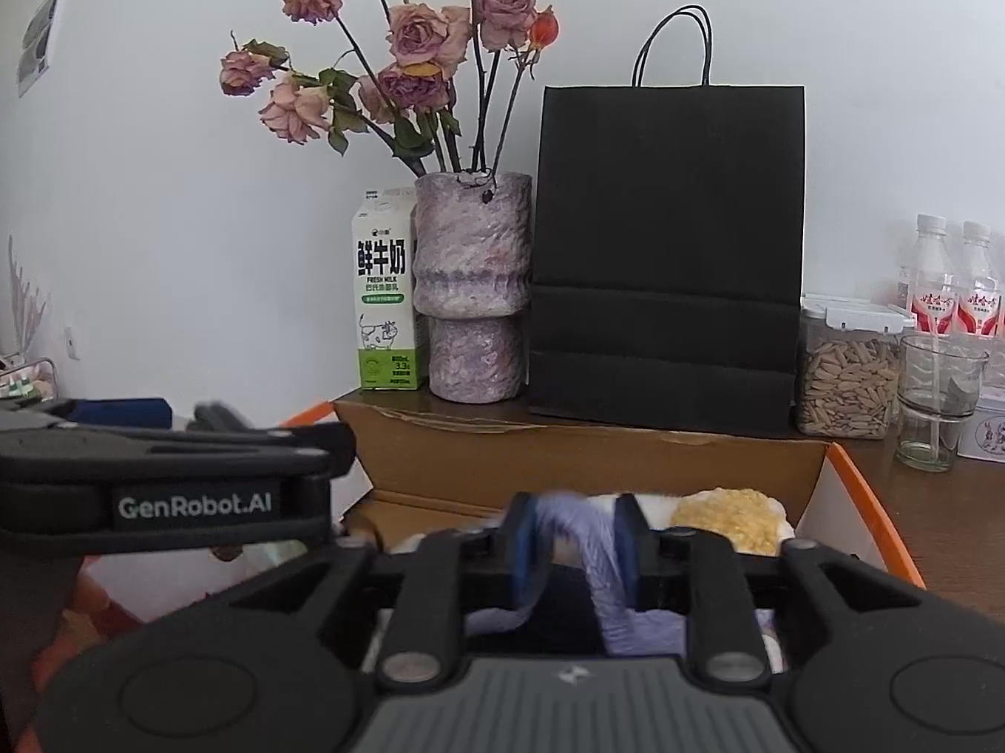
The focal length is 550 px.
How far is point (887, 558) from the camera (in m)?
0.190
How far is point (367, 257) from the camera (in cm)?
58.1
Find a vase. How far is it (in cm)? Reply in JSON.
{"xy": [473, 247], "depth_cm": 52.4}
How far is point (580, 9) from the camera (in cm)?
53.6
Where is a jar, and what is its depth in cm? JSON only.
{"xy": [847, 370], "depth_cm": 47.0}
